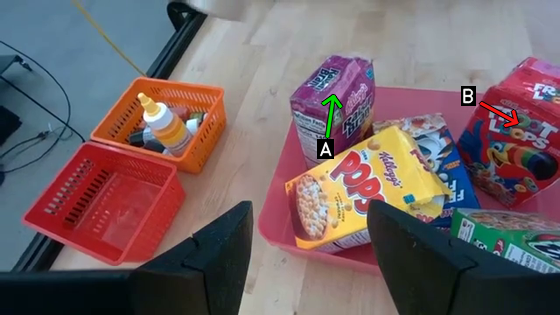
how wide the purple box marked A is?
8.0 centimeters
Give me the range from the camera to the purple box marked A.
22.8 centimeters
